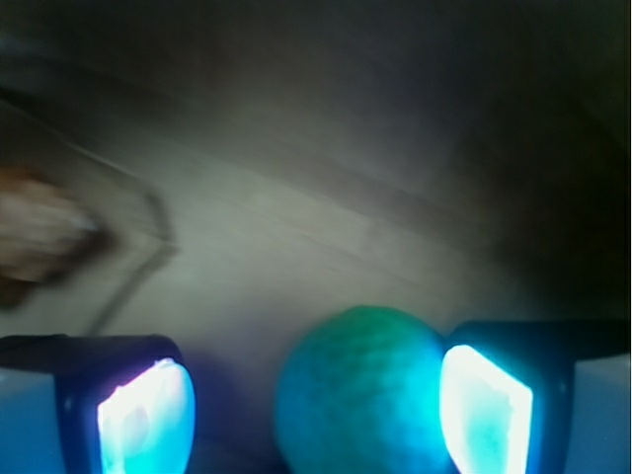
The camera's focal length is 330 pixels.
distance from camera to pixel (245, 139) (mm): 90
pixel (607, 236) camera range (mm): 89
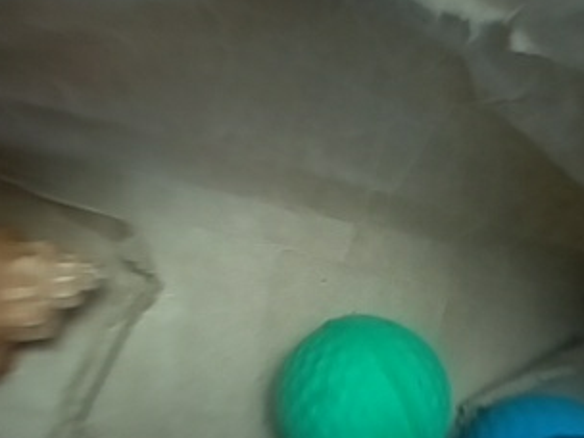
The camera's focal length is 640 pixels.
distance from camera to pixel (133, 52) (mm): 143
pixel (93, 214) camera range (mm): 159
